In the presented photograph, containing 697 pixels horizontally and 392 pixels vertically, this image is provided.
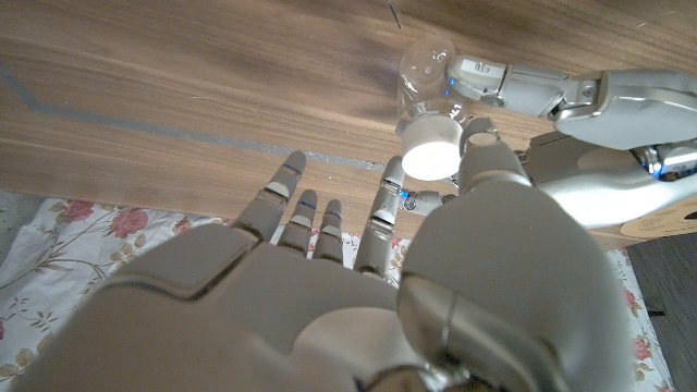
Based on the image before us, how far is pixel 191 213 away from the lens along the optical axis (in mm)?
524

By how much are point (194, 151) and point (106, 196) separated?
26.7 cm

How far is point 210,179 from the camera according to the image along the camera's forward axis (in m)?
0.413

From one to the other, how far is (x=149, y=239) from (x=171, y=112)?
0.324 m

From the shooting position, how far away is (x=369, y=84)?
0.861ft

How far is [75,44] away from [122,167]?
20.7 cm

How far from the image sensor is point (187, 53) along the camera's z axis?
0.768ft

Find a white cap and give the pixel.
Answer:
(431,160)

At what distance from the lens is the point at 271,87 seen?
0.266 meters

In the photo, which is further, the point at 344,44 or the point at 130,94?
the point at 130,94

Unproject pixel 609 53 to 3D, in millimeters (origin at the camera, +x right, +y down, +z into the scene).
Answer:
(248, -135, 234)

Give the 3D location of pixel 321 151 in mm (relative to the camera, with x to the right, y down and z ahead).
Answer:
(-45, -71, 353)

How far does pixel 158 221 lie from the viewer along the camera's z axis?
511 mm

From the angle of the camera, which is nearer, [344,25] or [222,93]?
[344,25]

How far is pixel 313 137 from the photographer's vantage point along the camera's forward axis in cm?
33.0

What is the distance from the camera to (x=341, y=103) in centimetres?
28.3

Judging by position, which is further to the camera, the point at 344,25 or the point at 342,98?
the point at 342,98

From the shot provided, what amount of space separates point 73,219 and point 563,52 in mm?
789
